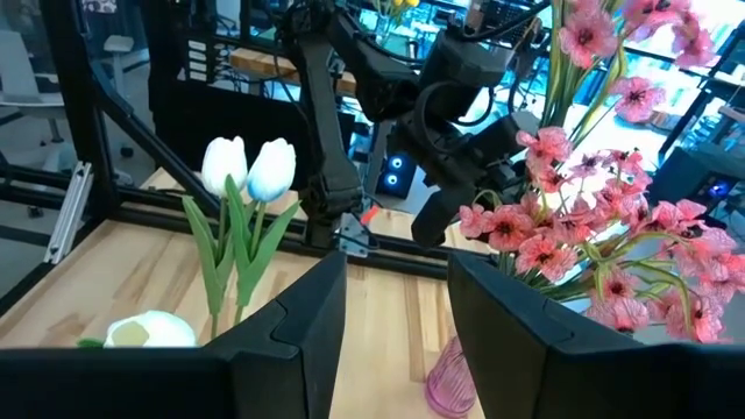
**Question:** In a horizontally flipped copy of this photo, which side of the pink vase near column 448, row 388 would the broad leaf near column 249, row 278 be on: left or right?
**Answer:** right

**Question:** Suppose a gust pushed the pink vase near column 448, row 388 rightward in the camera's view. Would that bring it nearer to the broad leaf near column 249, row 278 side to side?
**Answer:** no

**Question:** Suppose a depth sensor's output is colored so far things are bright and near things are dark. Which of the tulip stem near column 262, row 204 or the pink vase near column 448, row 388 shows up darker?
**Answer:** the tulip stem

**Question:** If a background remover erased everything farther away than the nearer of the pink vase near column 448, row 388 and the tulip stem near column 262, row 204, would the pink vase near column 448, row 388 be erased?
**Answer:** yes

